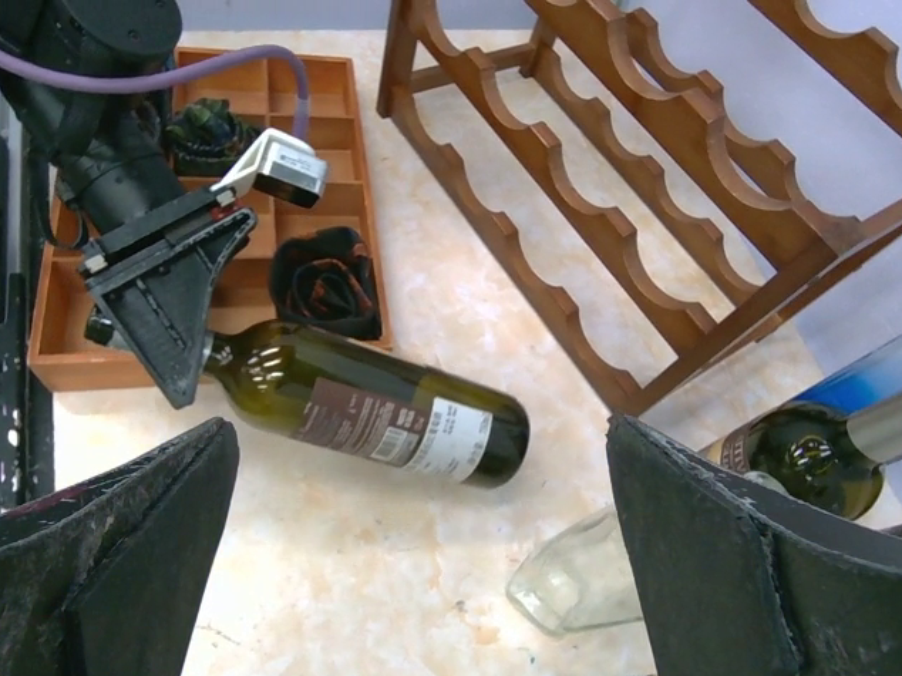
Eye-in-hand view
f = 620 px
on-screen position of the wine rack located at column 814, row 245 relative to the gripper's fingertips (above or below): above
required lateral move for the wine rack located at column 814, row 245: right
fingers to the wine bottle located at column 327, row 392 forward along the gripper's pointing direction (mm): 141
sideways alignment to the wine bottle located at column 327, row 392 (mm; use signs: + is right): -64
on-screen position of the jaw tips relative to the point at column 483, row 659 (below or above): above
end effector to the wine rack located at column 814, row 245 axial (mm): 181
